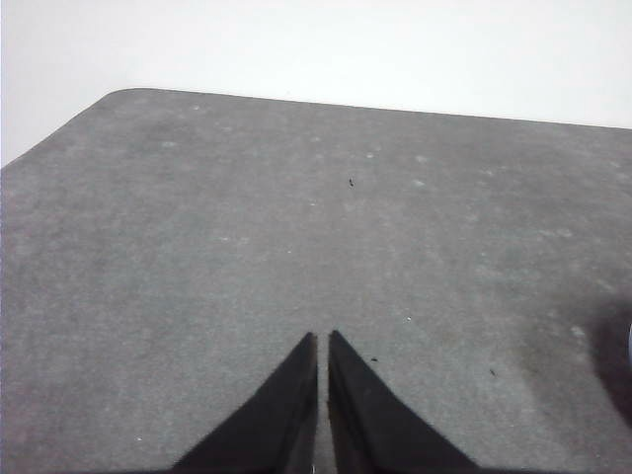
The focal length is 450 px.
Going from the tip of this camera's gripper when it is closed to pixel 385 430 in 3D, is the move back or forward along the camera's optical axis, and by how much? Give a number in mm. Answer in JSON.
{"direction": "back", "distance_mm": 48}

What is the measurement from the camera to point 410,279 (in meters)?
0.347

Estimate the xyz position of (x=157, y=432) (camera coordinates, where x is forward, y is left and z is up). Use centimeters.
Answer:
(22.4, 8.2, -9.7)

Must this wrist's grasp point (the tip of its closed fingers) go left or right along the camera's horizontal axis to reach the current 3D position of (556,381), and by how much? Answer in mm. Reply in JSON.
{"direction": "right", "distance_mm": 140}

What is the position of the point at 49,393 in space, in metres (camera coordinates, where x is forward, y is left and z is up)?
(0.236, 0.144, -0.082)

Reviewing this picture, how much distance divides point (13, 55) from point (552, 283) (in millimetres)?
766

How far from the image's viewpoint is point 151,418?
23.0cm

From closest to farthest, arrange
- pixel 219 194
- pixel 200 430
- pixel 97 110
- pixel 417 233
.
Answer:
pixel 200 430, pixel 417 233, pixel 219 194, pixel 97 110

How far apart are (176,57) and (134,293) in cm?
48.2

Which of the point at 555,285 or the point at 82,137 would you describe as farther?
the point at 82,137

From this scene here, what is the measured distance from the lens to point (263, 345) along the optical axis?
27.7cm

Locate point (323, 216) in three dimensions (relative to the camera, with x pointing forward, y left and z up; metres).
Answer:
(0.417, 0.000, 0.019)

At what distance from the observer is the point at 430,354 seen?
0.928ft

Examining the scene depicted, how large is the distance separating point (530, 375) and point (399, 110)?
52.9cm

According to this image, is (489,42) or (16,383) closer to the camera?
(16,383)

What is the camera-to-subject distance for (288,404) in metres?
0.085

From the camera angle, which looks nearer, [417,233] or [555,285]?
[555,285]

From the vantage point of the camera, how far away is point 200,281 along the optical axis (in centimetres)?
32.3

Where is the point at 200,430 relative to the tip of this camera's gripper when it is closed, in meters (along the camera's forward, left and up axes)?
(0.104, 0.063, -0.067)

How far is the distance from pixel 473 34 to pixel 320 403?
1.998 ft

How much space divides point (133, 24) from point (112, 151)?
258 millimetres

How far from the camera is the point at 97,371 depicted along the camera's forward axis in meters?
0.250

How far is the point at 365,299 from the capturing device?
0.321 meters

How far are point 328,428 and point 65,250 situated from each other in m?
0.240

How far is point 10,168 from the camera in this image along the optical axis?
443 mm

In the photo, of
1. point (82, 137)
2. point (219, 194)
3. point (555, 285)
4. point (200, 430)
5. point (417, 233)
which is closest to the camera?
point (200, 430)

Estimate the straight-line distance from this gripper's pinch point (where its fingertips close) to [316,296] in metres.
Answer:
0.197
